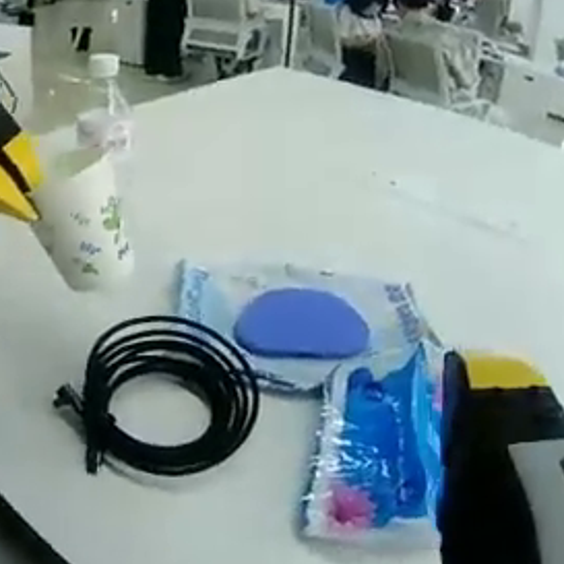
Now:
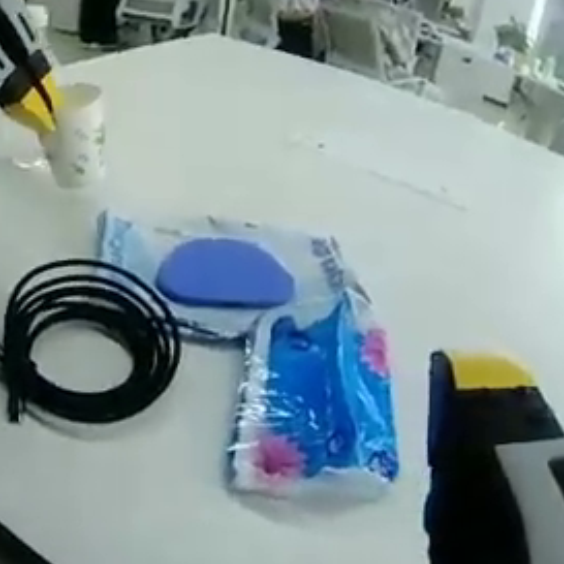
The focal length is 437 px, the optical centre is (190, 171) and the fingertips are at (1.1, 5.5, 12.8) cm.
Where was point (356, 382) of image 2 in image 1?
[428, 430]
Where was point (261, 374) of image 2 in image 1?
[336, 425]
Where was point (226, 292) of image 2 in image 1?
[303, 343]
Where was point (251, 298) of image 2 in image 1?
[327, 349]
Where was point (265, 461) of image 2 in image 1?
[337, 511]
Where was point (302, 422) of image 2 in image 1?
[374, 472]
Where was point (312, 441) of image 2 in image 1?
[383, 490]
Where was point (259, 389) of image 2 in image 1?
[334, 440]
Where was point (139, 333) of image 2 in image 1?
[217, 385]
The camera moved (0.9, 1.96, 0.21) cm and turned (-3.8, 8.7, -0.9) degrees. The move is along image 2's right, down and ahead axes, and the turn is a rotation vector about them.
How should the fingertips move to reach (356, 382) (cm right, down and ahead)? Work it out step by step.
In image 1: (428, 430)
Lens distortion: too large to triangulate
Estimated depth ≈ 22.1 cm
Right of the camera ≈ 9.7 cm
Down from the camera ≈ 12.4 cm
Offset = (right, down, depth) − fingertips = (9.7, 12.4, 22.1) − (1.1, 5.5, 12.8) = (8.6, 6.9, 9.3) cm
Is that point where the fingertips would close? no
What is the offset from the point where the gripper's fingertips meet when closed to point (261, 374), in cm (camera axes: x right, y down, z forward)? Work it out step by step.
In image 1: (336, 425)
Lens distortion: too large to triangulate
Estimated depth ≈ 25.5 cm
Right of the camera ≈ 4.5 cm
Down from the camera ≈ 13.0 cm
Offset = (right, down, depth) − fingertips = (4.5, 13.0, 25.5) − (1.1, 5.5, 12.8) = (3.4, 7.5, 12.7) cm
Is that point where the fingertips would close? no
